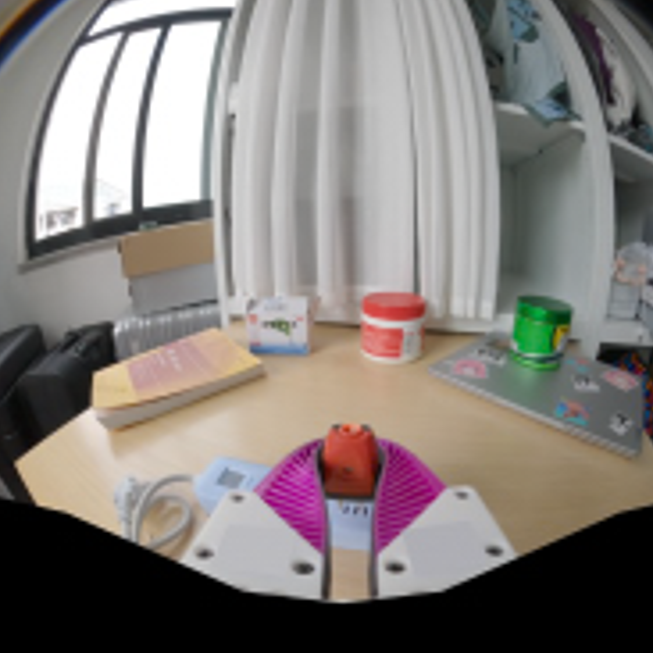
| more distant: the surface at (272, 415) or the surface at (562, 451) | surface at (272, 415) |
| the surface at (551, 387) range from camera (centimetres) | 31.2 |
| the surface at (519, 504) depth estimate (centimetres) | 18.4 |
